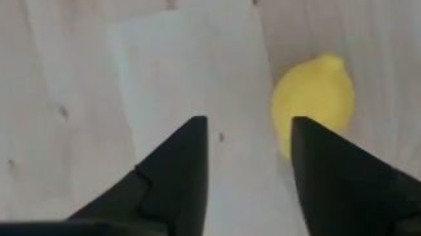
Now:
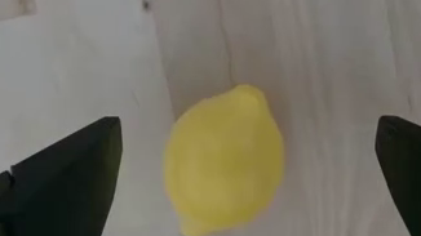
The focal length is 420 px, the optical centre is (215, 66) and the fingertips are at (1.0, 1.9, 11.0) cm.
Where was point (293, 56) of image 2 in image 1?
[356, 35]
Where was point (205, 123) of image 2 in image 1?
[302, 79]
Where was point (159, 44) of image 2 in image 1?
[263, 28]
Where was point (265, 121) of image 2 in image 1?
[342, 77]
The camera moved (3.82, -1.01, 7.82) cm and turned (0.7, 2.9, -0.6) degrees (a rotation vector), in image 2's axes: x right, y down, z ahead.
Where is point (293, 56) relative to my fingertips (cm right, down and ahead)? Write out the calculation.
Same point in image 1: (356, 35)
Lens distortion: small
Corrected for the turn = (356, 35) rotated by (-0.7, -2.9, 0.6) degrees = (333, 42)
Disparity in x = 333 - 293 = 40 px
Pixels from centre = 333 - 215 = 118 px
Depth = (focal length * move right - pixels from centre * move ahead) / disparity = (420 * 3.82 - 118 * 7.82) / 40 = (1604.4 - 922.76) / 40 = 681.64 / 40 = 17.0 cm
Right of the camera = (x - centre x) * depth / focal length = (293 - 215) * 17.0 / 420 = 3.2 cm
Down from the camera = (y - centre y) * depth / focal length = (56 - 66) * 17.0 / 420 = -0.4 cm
From the fingertips = (right, down, depth) - fingertips = (3.2, -0.4, 17.0) - (1.0, 1.9, 11.0) = (2.2, -2.3, 6.0) cm
Would the fingertips close on that exact spot? no
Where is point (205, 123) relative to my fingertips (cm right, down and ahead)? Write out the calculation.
Same point in image 1: (302, 79)
Lens distortion: small
Corrected for the turn = (302, 79) rotated by (-0.7, -2.9, 0.6) degrees = (280, 85)
Disparity in x = 280 - 205 = 75 px
Pixels from centre = 280 - 215 = 65 px
Depth = (focal length * move right - pixels from centre * move ahead) / disparity = (420 * 3.82 - 65 * 7.82) / 75 = (1604.4 - 508.3) / 75 = 1096.1 / 75 = 14.6 cm
Right of the camera = (x - centre x) * depth / focal length = (205 - 215) * 14.6 / 420 = -0.3 cm
Down from the camera = (y - centre y) * depth / focal length = (123 - 66) * 14.6 / 420 = 2.0 cm
From the fingertips = (right, down, depth) - fingertips = (-0.3, 2.0, 14.6) - (1.0, 1.9, 11.0) = (-1.3, 0.1, 3.6) cm
Would the fingertips close on that exact spot? no
